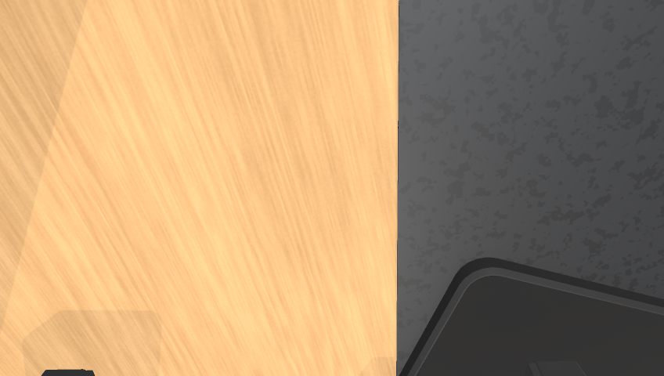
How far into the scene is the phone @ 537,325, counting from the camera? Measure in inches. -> about 6.2 inches
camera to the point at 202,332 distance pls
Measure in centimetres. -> about 16.9 centimetres
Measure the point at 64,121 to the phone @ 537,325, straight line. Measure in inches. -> about 6.2 inches
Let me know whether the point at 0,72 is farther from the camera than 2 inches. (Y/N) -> Y
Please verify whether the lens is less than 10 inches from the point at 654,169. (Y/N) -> Y
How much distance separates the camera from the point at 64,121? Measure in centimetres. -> about 12.8 centimetres
